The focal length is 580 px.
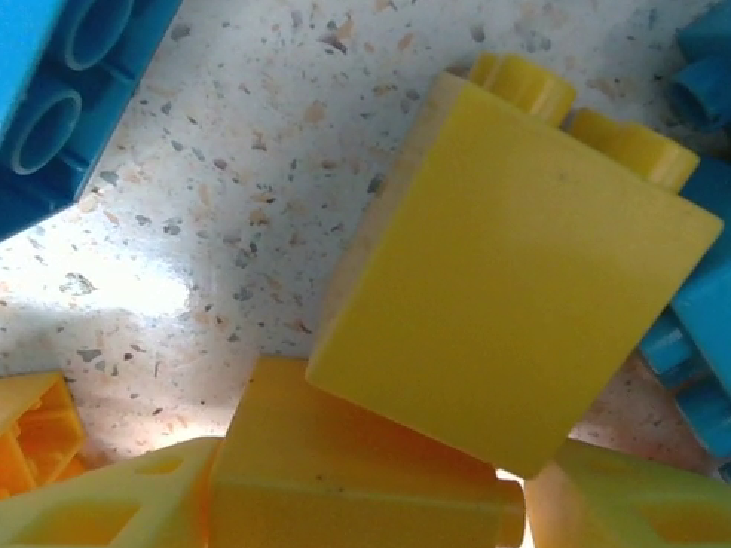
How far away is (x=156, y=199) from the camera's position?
9.4 centimetres

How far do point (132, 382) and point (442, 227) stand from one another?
73 mm

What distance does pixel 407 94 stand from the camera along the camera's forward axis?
0.284 feet

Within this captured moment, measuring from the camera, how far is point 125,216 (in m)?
0.10

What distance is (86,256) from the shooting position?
0.10m

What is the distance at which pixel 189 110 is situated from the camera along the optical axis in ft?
0.29

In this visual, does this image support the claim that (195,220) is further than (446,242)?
Yes

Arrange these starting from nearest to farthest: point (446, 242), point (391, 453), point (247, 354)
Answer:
point (446, 242), point (391, 453), point (247, 354)

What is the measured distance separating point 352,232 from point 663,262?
4.8cm

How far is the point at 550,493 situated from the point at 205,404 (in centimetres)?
6.2

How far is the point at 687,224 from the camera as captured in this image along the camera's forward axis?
6.0 centimetres

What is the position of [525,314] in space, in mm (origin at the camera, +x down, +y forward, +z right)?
(4, 64, 18)

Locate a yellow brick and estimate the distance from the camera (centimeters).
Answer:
(355, 496), 7.5 centimeters

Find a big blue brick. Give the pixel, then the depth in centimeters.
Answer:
[28, 52], 5.7 centimeters

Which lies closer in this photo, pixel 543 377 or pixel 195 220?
pixel 543 377

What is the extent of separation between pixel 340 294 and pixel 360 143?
1.14 inches

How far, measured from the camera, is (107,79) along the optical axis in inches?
3.31

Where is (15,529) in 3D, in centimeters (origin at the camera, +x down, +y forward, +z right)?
(2.8, 6.5, -3.8)

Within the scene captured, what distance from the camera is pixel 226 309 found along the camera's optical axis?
0.331 feet
